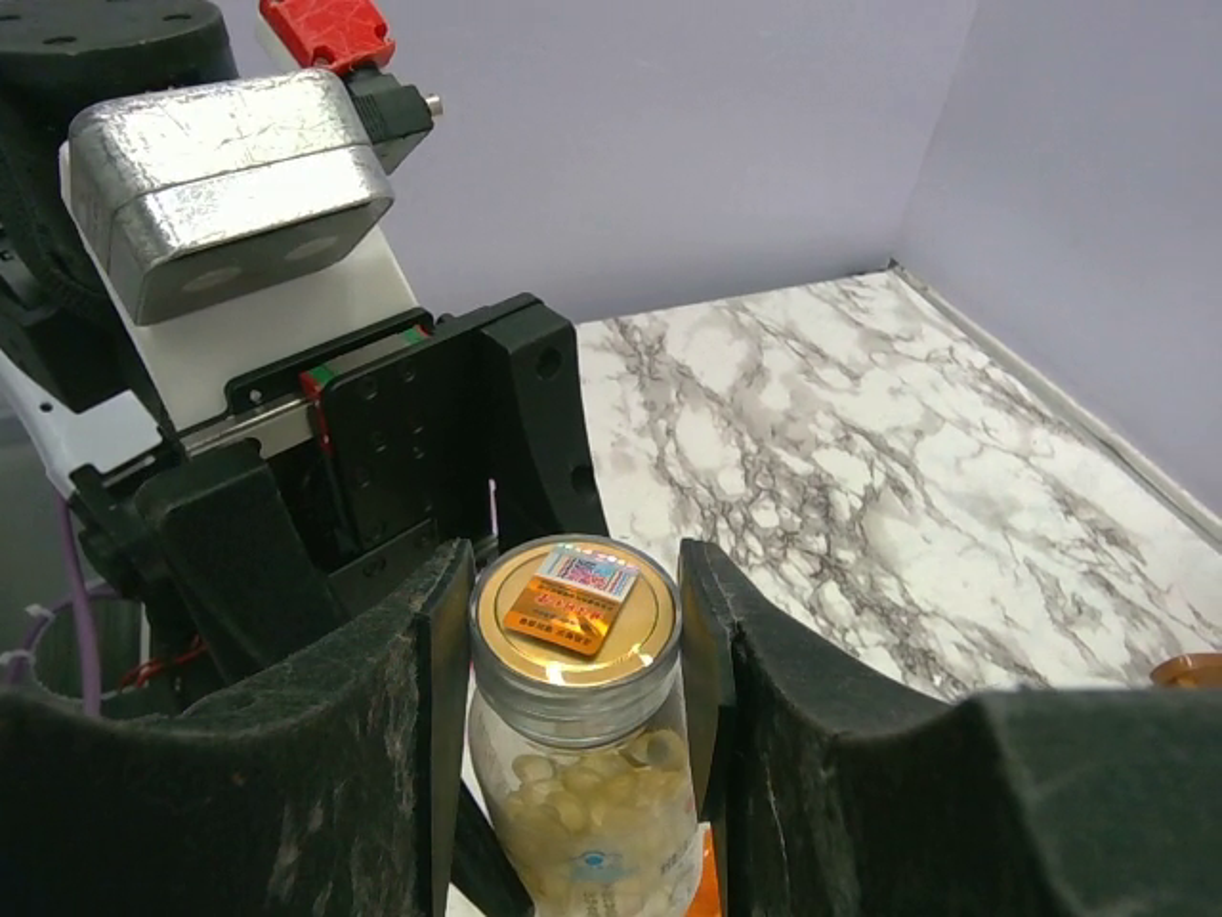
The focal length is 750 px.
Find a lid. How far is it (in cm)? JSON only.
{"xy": [558, 696], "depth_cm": 12.5}
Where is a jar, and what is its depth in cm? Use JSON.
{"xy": [579, 734], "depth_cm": 13.1}
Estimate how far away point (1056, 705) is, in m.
0.034
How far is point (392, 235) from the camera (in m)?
0.675
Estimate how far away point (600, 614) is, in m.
0.135
